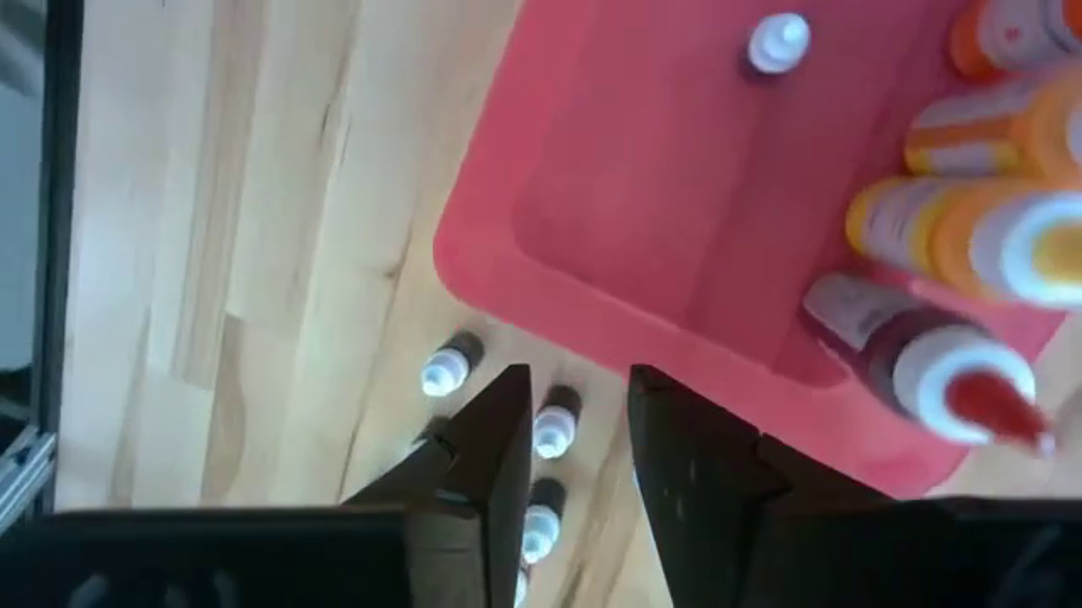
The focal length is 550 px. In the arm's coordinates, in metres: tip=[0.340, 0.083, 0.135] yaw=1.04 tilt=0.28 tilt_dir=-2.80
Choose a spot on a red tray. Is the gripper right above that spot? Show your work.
Red tray: at (666, 169)
Going straight down, the gripper lands at: (631, 287)
Offset right in the image ≈ 0.013 m
Offset up in the image ≈ 0.051 m
Image right, in the arm's axes = (cos(yaw), sin(yaw)) = (cos(1.04), sin(1.04)) = (0.506, 0.862)
Image up, in the arm's axes = (-sin(yaw), cos(yaw)) = (-0.862, 0.506)
Move = offset right * image right + offset up * image up = 0.013 * (0.506, 0.862) + 0.051 * (-0.862, 0.506) = (-0.037, 0.037) m
Target = tip + move = (0.340, 0.083) + (-0.037, 0.037) = (0.303, 0.120) m
Length of the move = sqrt((-0.037)^2 + 0.037^2) = 0.052 m
Lined up (within 0.02 m)? 0.052 >= 0.02, so no
